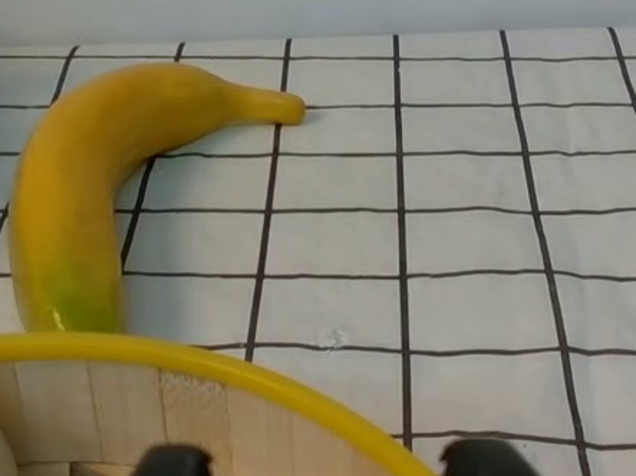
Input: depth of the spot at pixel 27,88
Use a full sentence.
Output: The spot at pixel 27,88 has a depth from the camera of 0.549 meters.
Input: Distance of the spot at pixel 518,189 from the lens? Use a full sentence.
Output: The z-distance from the camera to the spot at pixel 518,189 is 0.470 meters.
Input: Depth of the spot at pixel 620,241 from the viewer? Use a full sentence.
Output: Seen from the camera, the spot at pixel 620,241 lies at a depth of 0.441 meters.
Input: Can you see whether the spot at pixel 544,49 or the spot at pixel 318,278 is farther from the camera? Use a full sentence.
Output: Between the spot at pixel 544,49 and the spot at pixel 318,278, the one lying at greater depth is the spot at pixel 544,49.
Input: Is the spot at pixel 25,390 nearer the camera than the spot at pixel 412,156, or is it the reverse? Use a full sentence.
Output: Between the spot at pixel 25,390 and the spot at pixel 412,156, the one more in the foreground is the spot at pixel 25,390.
